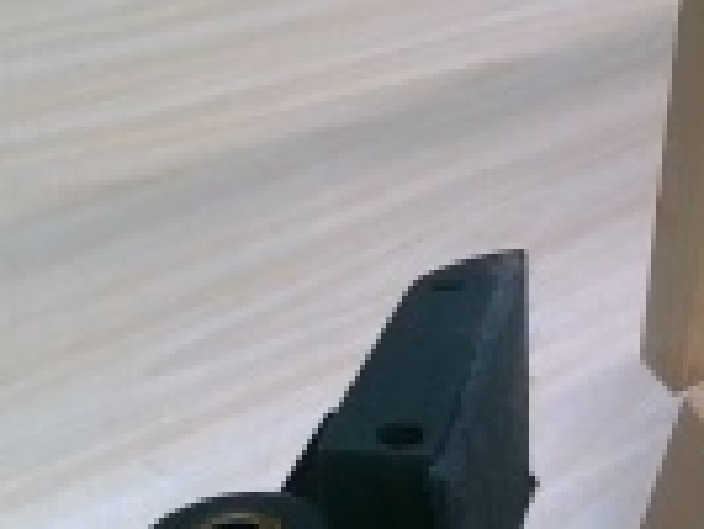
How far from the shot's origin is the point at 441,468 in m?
0.07

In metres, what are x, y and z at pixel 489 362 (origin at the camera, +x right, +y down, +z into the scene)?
(0.011, 0.008, 0.088)

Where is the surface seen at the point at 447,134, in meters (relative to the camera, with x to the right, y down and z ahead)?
(0.030, -0.039, 0.355)

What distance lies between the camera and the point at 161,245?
33.1cm

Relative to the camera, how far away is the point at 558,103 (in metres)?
0.36

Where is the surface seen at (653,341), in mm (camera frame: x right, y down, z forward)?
(55, 14, 208)

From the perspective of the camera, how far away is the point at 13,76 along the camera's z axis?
1.233 feet

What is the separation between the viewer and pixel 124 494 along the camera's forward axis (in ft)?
0.93

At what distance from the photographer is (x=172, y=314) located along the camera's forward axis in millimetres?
316

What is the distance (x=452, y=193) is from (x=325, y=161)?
0.04 metres

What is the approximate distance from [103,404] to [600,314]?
12.6cm

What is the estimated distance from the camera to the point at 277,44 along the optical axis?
38.3cm

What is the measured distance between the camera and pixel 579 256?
1.056 ft

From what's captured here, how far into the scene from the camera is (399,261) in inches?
12.74
